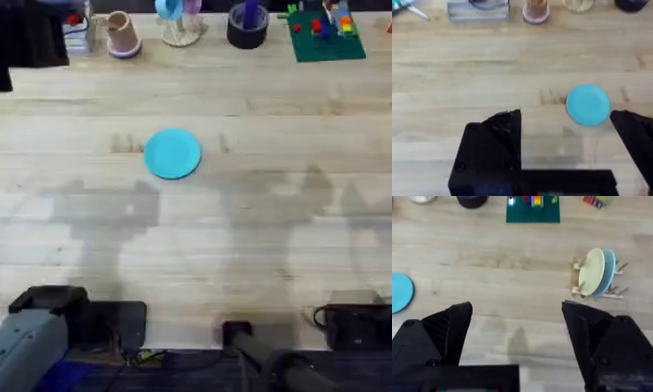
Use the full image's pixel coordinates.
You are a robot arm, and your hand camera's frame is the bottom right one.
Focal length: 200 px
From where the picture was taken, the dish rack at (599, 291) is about 45.6 cm away.
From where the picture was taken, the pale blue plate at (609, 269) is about 43.3 cm away.
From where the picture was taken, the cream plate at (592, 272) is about 47.1 cm away.
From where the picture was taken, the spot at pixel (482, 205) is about 60.5 cm away.
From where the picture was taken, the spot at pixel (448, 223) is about 58.7 cm away.
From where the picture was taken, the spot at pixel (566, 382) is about 47.3 cm away.
